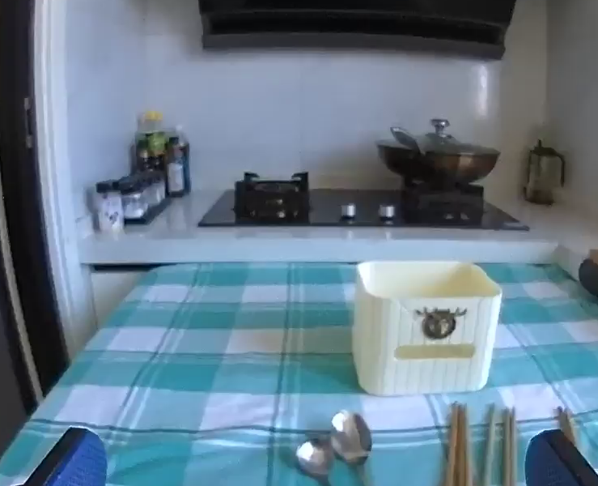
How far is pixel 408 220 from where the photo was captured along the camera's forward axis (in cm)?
110.8

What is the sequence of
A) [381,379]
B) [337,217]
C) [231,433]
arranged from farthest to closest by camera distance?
[337,217] → [381,379] → [231,433]

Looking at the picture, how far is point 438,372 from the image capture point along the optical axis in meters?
0.542

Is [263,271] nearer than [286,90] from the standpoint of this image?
Yes

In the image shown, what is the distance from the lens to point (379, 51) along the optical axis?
4.635 ft

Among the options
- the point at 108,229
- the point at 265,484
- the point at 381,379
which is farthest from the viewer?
the point at 108,229

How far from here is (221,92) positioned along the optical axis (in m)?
1.448

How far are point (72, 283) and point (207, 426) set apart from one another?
1.964ft

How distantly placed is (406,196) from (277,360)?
30.54 inches

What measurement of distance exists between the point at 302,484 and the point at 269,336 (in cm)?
30.2

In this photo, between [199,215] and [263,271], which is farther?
[199,215]

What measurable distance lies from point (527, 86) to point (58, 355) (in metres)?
1.513

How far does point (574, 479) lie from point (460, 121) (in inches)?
59.57

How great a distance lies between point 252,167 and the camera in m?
1.509

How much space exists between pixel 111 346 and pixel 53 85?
1.707 feet

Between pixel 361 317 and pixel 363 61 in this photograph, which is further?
pixel 363 61

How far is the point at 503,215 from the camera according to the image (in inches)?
46.28

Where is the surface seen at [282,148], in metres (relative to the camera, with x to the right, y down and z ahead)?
(-0.052, -0.285, 1.495)

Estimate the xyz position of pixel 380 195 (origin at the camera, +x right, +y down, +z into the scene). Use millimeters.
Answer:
(226, -133, 1376)

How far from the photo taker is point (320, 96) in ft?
4.768

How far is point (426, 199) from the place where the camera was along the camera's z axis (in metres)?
1.183

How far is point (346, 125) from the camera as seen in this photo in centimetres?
147.5

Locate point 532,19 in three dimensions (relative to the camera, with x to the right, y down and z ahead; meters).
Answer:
(0.734, -0.730, 1.362)
